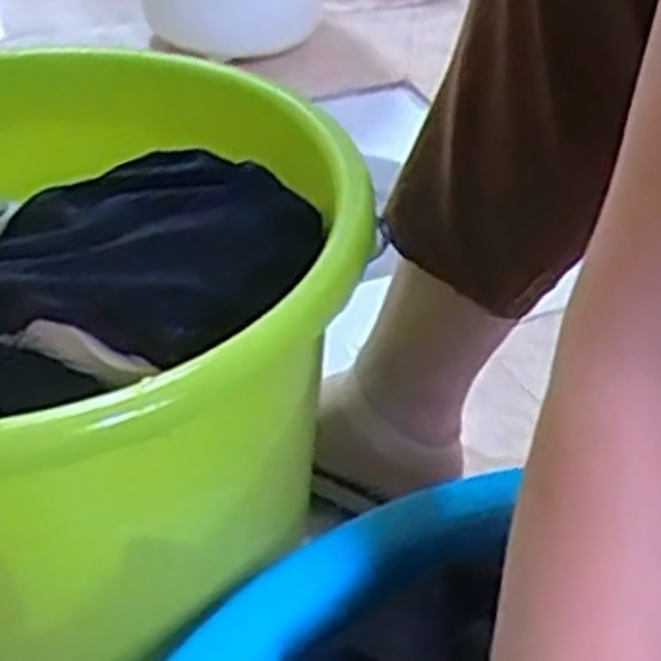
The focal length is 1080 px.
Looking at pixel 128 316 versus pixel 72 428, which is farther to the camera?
pixel 128 316

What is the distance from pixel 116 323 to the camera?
47.6cm

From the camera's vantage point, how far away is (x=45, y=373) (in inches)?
19.78

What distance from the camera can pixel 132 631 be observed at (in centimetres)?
48.7

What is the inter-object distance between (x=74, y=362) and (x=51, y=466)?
0.131 metres

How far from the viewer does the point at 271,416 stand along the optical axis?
17.71 inches

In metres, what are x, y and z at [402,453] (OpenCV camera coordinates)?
(0.046, 0.077, 0.682)

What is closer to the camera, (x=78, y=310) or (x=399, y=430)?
(x=78, y=310)

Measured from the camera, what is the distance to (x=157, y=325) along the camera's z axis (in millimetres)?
472

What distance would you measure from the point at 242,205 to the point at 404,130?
77.8 cm

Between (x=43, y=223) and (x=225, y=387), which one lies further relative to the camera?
(x=43, y=223)

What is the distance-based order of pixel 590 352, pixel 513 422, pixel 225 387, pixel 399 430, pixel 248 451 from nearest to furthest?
1. pixel 590 352
2. pixel 225 387
3. pixel 248 451
4. pixel 399 430
5. pixel 513 422

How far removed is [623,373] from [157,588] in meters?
0.240

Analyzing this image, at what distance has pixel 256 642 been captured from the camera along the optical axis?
0.462 meters

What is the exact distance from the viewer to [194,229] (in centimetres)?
48.3

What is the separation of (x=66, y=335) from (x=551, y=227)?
9.87 inches

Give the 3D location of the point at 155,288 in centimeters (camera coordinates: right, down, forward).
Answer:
(-7.6, -1.8, 47.4)

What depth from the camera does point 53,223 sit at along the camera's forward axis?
49.0cm

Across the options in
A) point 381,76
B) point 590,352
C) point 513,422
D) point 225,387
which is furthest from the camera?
point 381,76

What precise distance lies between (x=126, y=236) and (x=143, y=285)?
0.95 inches

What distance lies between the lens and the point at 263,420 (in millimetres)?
445

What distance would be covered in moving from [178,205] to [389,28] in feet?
2.987

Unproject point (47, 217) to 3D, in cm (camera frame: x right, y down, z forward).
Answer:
(-12.9, -5.2, 49.6)
